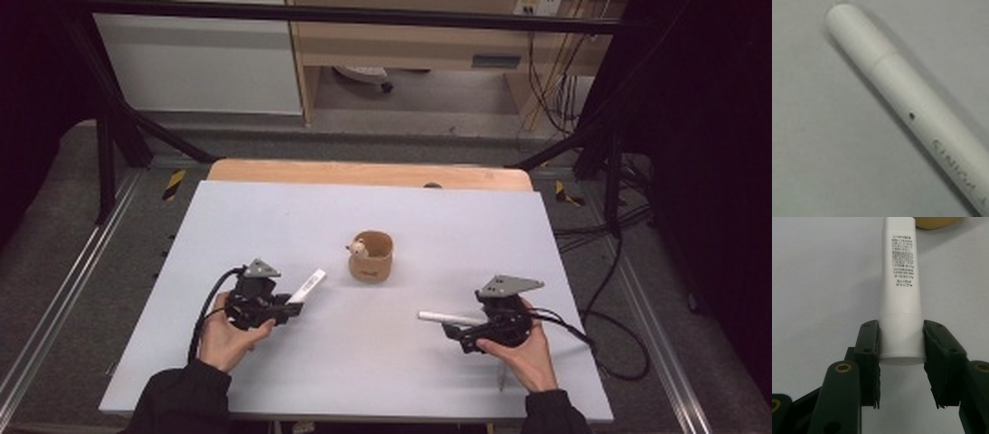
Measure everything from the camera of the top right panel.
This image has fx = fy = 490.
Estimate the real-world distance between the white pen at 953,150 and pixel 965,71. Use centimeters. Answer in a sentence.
The actual distance between the white pen at 953,150 and pixel 965,71 is close to 3.2 cm.
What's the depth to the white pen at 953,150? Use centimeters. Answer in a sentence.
The distance between the lens and the white pen at 953,150 is 13.4 cm.
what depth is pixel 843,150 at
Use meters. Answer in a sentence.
From where the picture was taken, pixel 843,150 is about 0.149 m away.
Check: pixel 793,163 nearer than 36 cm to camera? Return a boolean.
true
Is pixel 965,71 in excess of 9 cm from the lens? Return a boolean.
true
